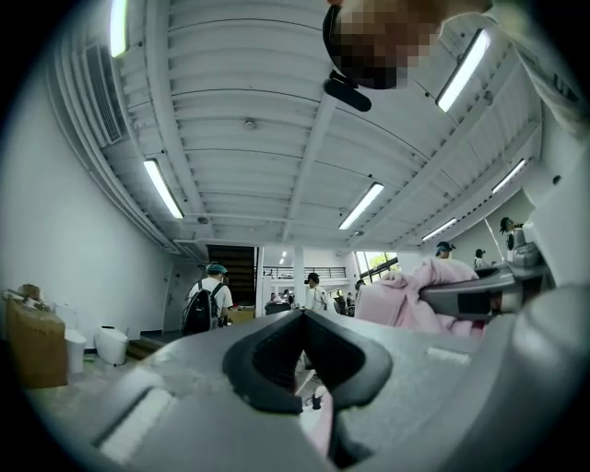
> Tell me the distance from the camera to the spot at pixel x=192, y=206.
Around 2.01 m.
> Roughly how far is the spot at pixel x=199, y=250 from the spot at pixel x=254, y=312 in the actual scene?
Around 2.33 m.
> I'd like to know which is nearer the camera: the spot at pixel x=254, y=312 or the spot at pixel x=265, y=158.
The spot at pixel x=265, y=158.
> depth of the spot at pixel x=199, y=250
Around 3.35 m.
> In this picture, how far from the camera is the spot at pixel x=256, y=153?
Around 1.54 m.
